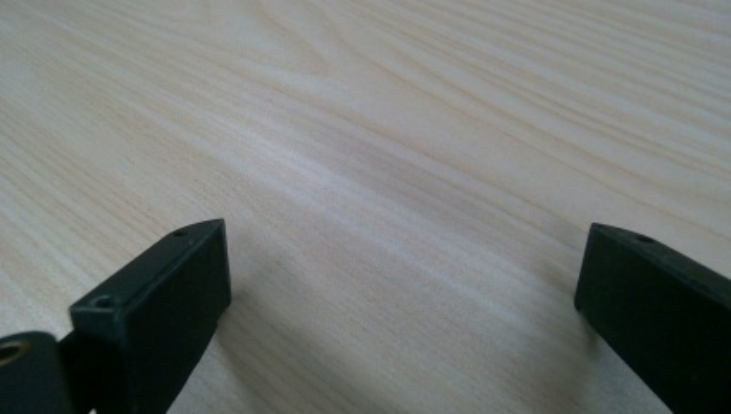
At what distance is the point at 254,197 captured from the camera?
4.45 inches

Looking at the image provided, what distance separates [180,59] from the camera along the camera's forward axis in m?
0.140

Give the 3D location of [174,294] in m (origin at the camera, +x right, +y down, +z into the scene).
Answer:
(-0.032, 0.015, 0.063)

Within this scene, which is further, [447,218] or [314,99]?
[314,99]

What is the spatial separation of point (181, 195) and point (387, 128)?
68mm

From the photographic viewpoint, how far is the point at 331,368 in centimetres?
9.1

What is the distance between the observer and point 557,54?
0.141 m

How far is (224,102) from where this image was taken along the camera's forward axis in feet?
0.427

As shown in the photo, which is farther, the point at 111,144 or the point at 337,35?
the point at 337,35

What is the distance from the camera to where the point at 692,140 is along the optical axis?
122 mm

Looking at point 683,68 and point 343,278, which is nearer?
point 343,278

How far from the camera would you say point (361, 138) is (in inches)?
4.84

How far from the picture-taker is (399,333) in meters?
0.095

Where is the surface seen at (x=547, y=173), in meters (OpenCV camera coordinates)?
(0.057, -0.010, 0.117)

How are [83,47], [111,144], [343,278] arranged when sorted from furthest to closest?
[83,47] → [111,144] → [343,278]

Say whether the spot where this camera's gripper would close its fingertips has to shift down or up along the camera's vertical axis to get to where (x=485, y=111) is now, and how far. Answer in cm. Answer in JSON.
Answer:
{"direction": "up", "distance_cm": 3.9}

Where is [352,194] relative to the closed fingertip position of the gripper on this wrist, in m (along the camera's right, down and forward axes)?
(-0.013, -0.010, 0.001)

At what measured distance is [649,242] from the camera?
72 mm

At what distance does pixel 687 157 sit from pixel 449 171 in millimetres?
77

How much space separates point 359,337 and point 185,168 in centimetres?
7.5

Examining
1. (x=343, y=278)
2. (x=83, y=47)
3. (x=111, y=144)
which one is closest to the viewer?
(x=343, y=278)

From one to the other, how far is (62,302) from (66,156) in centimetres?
5.0

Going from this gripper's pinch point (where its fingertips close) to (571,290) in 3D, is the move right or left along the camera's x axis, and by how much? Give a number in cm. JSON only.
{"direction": "right", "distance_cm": 4.6}

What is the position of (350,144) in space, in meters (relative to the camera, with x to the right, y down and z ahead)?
(-0.005, -0.020, 0.122)

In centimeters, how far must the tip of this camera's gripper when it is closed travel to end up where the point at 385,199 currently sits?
0.9

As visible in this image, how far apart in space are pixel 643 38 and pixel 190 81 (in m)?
0.174
